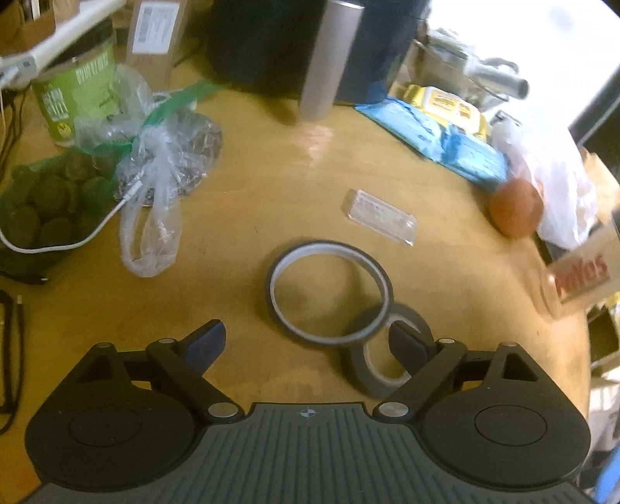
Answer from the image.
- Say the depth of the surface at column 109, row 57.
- about 0.177 m
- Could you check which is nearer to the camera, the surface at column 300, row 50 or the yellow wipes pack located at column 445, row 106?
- the surface at column 300, row 50
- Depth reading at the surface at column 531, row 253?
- about 0.325 m
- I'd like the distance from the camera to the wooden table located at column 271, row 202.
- about 0.244 m
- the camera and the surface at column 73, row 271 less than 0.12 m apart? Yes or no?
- no
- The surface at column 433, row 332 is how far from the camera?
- about 0.227 m
